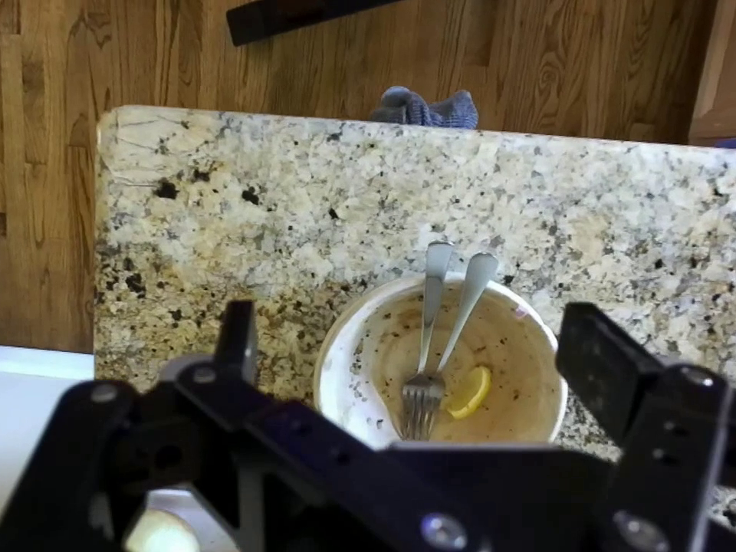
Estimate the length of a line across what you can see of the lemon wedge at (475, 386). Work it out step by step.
Physical size ≈ 5.6 cm
Edges: (452, 415), (489, 370)
Size in the image = √((489 − 452)² + (415 − 370)²) = 58 px
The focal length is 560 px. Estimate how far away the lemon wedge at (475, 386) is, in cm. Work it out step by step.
Depth = focal length × physical size / size in the image = 560 × 5.6 / 58 = 54.1 cm
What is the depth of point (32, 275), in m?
1.553
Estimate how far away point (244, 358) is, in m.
0.126
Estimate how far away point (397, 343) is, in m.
0.524
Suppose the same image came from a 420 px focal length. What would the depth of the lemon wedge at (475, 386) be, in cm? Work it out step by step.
Depth = focal length × physical size / size in the image = 420 × 5.6 / 58 = 40.6 cm
